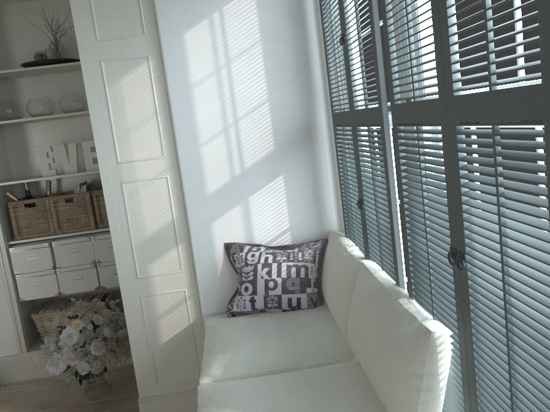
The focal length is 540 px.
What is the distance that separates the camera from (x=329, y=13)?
2368mm

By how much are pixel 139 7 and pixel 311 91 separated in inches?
37.1

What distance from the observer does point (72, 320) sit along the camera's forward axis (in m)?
3.31

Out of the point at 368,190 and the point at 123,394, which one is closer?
the point at 368,190

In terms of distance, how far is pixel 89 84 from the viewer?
271 cm

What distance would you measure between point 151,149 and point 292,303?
1.05 metres

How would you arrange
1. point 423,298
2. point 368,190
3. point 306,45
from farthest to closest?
point 306,45 → point 368,190 → point 423,298

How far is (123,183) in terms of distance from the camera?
279 centimetres

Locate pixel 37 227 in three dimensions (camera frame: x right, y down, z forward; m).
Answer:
(-1.65, 0.15, 3.82)

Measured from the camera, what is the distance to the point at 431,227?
1480 mm

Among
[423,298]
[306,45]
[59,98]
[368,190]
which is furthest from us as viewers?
[59,98]

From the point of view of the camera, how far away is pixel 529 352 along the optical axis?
104 centimetres

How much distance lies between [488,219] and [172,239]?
6.53 feet

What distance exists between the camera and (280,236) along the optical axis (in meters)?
2.87

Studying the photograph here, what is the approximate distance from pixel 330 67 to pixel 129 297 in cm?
156

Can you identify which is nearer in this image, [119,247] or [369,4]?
[369,4]

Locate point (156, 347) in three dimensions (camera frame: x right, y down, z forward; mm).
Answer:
(-635, 757, 2930)

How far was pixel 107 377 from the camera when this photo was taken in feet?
11.5

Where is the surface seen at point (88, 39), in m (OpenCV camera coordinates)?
(-0.92, -0.82, 2.68)

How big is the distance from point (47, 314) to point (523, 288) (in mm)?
3508

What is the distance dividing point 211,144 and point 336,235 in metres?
0.78

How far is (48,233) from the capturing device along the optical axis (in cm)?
382

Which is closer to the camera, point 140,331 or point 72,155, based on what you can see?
point 140,331
